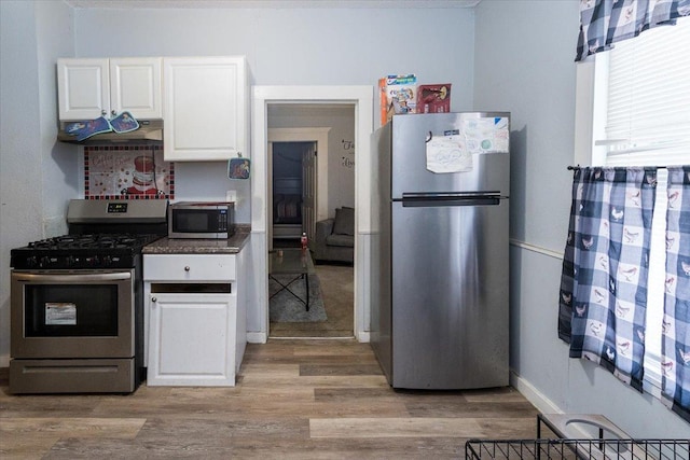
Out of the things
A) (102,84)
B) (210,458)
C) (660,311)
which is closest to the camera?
(660,311)

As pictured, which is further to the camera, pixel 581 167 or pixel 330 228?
pixel 330 228

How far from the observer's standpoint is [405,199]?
275cm

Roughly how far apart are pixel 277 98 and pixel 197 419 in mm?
2246

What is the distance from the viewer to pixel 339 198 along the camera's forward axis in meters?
7.82

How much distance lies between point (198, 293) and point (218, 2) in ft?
6.70

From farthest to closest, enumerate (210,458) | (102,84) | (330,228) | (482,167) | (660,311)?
1. (330,228)
2. (102,84)
3. (482,167)
4. (210,458)
5. (660,311)

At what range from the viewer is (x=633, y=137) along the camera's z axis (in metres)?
1.92

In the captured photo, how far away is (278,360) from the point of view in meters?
3.39

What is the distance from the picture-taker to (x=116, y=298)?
2.78m

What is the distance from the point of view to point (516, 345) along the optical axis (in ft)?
9.58

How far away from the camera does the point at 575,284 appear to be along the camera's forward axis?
2146mm

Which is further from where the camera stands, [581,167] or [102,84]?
[102,84]

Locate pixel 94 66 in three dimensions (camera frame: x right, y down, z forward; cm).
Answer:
(-164, -107, 319)

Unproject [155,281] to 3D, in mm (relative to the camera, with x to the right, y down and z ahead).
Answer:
(-1120, 306, 2893)

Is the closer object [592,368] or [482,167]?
[592,368]

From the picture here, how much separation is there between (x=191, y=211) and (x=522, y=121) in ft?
7.05

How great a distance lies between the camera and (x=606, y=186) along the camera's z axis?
6.34ft

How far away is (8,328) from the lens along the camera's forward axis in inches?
126

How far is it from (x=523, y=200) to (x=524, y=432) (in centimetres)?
125

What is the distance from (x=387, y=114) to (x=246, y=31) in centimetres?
123

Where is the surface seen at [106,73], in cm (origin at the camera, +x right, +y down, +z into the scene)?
(-156, -102, 319)

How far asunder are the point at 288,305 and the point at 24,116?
2.80 m
